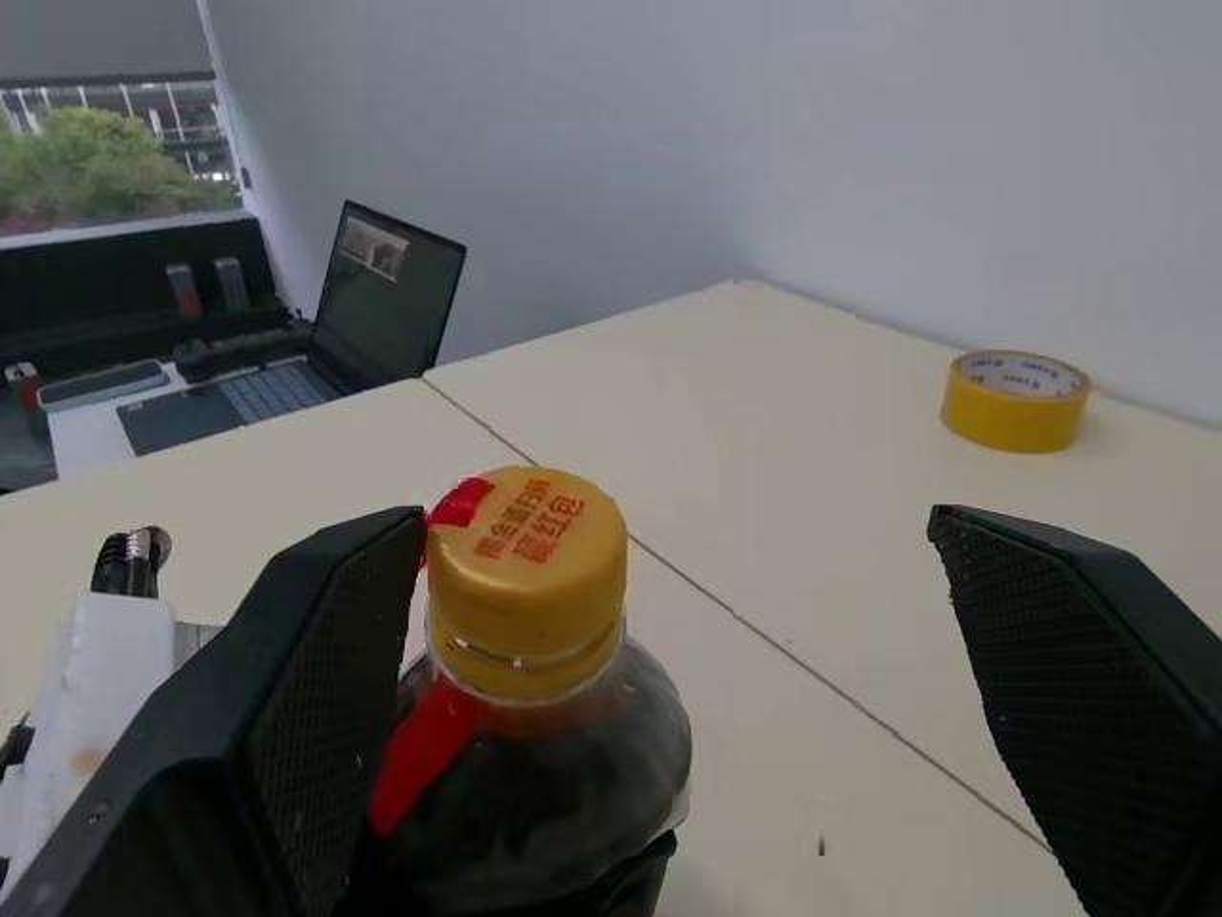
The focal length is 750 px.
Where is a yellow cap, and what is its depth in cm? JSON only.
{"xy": [527, 568], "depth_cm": 9.4}
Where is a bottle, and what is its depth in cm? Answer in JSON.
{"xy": [531, 791], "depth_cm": 10.6}
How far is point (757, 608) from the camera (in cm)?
34.6
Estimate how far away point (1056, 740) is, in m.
0.076
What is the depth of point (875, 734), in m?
0.287
